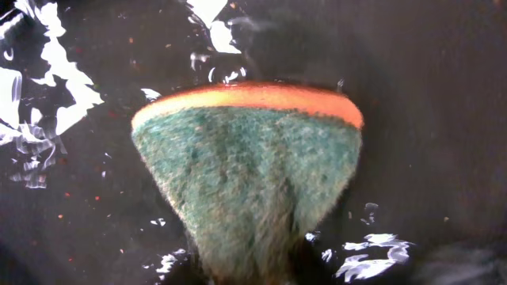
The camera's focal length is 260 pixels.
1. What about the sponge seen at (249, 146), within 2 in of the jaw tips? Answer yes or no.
yes
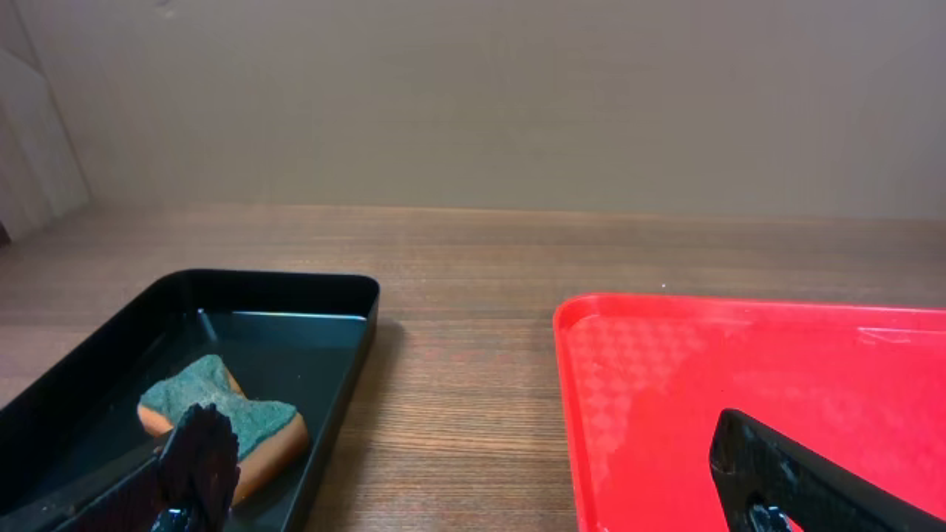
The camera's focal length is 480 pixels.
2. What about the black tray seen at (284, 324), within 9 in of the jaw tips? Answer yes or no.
no
